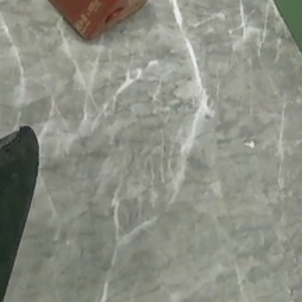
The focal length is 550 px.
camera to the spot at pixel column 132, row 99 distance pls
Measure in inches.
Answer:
13.9
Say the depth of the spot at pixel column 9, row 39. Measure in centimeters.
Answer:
33.1
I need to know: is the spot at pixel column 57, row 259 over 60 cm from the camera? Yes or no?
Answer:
no
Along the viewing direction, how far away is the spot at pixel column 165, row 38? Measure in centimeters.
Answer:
38.1
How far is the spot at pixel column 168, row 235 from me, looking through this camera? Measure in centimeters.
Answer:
33.4
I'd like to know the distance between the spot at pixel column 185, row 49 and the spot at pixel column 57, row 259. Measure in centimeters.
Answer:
16.9
